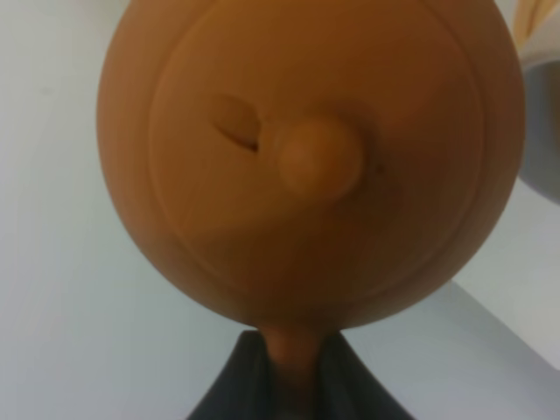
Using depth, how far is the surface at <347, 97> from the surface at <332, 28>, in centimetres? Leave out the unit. 1.1
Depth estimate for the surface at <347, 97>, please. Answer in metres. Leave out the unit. 0.087
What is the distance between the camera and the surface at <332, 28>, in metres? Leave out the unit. 0.084
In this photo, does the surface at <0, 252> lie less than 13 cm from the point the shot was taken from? No.
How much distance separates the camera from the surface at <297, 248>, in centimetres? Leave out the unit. 9.6
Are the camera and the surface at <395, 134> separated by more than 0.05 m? Yes.
